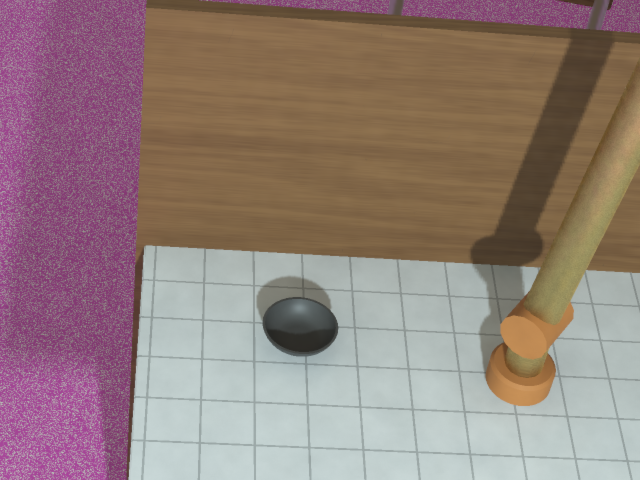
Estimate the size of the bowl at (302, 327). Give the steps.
Physical size ≈ 8.6 cm
Edges: (263, 327), (337, 327)
Size in the image = 337 - 263 = 74 px
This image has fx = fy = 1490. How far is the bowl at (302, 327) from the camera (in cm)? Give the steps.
Depth = focal length · physical size / size in the image = 1490 · 8.6 / 74 = 173.2 cm
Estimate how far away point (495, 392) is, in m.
1.694
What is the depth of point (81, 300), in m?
2.914
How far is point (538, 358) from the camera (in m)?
1.658
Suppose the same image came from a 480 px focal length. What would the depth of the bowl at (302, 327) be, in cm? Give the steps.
Depth = focal length · physical size / size in the image = 480 · 8.6 / 74 = 55.8 cm
